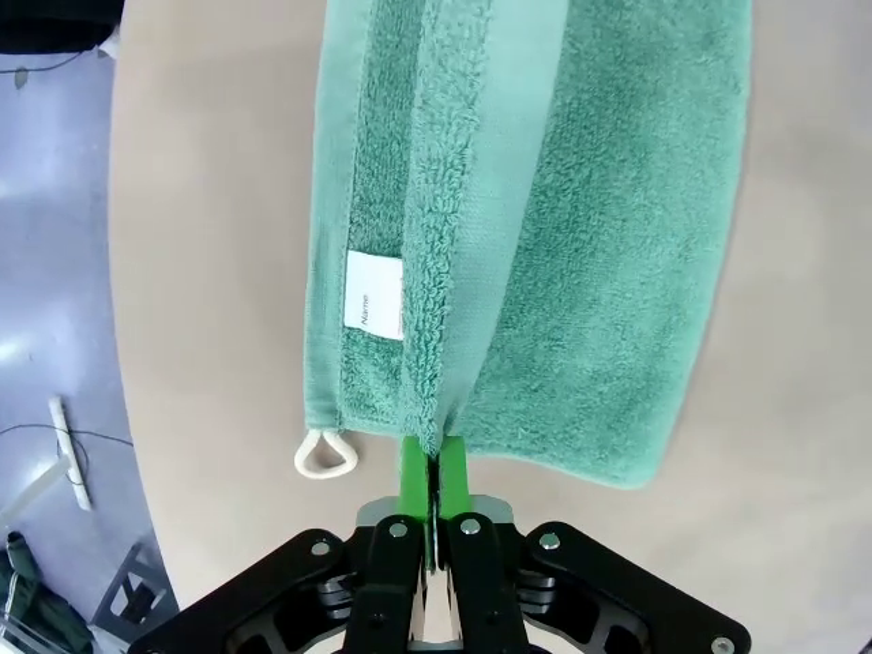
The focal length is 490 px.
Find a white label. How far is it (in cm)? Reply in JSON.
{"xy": [374, 293], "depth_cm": 19.6}
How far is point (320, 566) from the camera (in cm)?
9.1
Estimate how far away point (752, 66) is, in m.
0.146
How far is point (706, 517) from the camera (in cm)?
21.7
